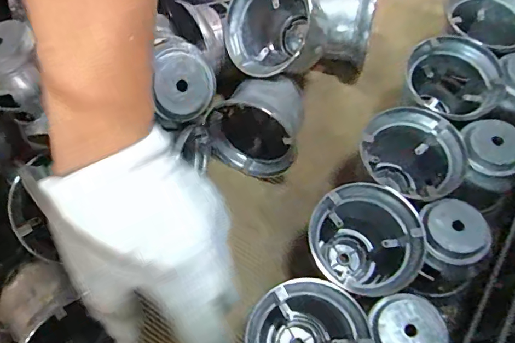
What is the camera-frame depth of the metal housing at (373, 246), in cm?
38.6
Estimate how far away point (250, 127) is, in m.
0.390
